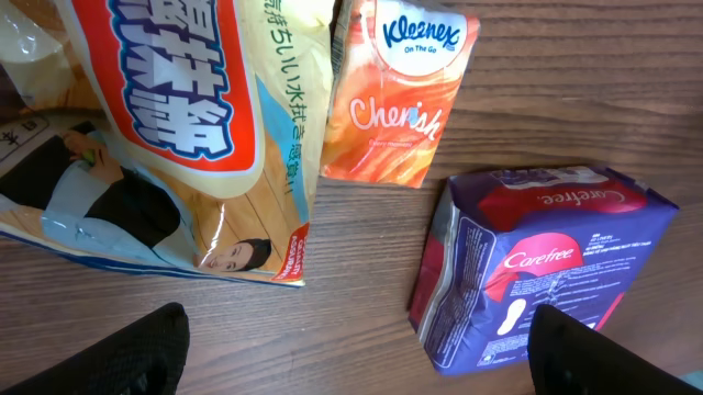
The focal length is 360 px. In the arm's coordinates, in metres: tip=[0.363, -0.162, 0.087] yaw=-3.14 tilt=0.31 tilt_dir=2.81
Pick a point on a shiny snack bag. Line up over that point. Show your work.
Shiny snack bag: at (188, 131)
Going straight down, the gripper lands at: (309, 212)
Error right in the image ≈ -0.033 m
Error up in the image ≈ 0.044 m
Image right, in the arm's axes = (cos(yaw), sin(yaw)) = (cos(-3.14), sin(-3.14)) = (-1.000, -0.002)
Image up, in the arm's axes = (-sin(yaw), cos(yaw)) = (0.002, -1.000)
Move = error right × image right + error up × image up = -0.033 × (-1.000, -0.002) + 0.044 × (0.002, -1.000) = (0.033, -0.044) m
New position = tip + move = (0.363, -0.162) + (0.033, -0.044) = (0.396, -0.206) m
Length of the move = √(0.033² + (-0.044)²) = 0.055 m
Lined up to begin with (within 0.02 m)? 0.055 ≥ 0.02, so no
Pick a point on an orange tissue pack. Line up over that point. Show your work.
Orange tissue pack: at (401, 93)
Going straight down, the gripper lands at: (309, 212)
Error right in the image ≈ 0.040 m
Error up in the image ≈ 0.041 m
Image right, in the arm's axes = (cos(yaw), sin(yaw)) = (cos(-3.14), sin(-3.14)) = (-1.000, -0.002)
Image up, in the arm's axes = (-sin(yaw), cos(yaw)) = (0.002, -1.000)
Move = error right × image right + error up × image up = 0.040 × (-1.000, -0.002) + 0.041 × (0.002, -1.000) = (-0.040, -0.041) m
New position = tip + move = (0.363, -0.162) + (-0.040, -0.041) = (0.323, -0.203) m
Length of the move = √((-0.040)² + (-0.041)²) = 0.057 m
Lined up to begin with (within 0.02 m)? 0.057 ≥ 0.02, so no
